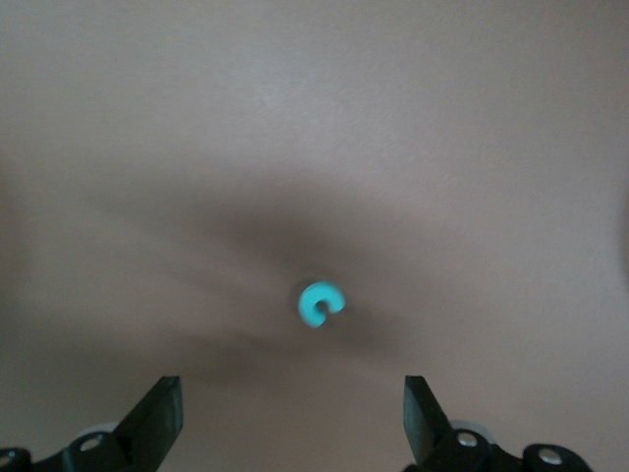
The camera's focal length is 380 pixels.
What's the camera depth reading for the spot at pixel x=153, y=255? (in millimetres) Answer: Around 215 millimeters.
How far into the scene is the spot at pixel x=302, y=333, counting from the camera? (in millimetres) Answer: The depth is 230 millimeters.
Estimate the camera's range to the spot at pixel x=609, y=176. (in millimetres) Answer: About 222 millimeters from the camera.
